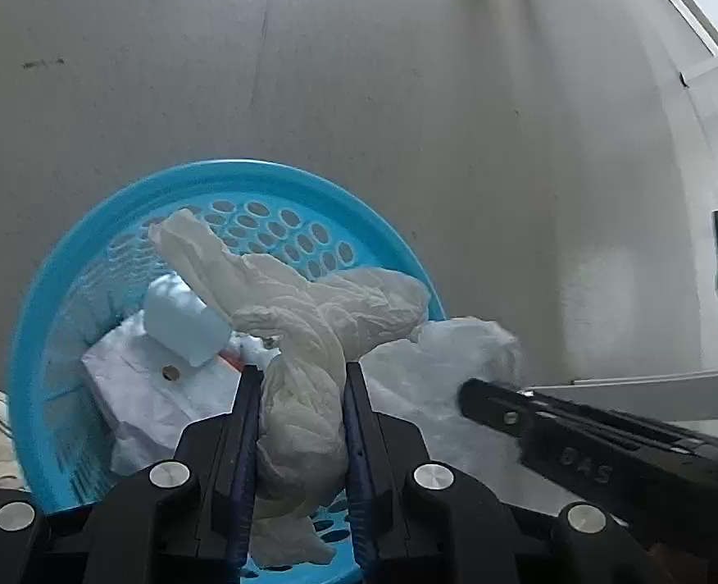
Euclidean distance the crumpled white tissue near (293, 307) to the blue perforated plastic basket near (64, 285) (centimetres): 17
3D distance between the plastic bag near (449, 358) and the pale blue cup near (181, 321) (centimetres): 24
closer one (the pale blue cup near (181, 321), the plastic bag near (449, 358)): plastic bag
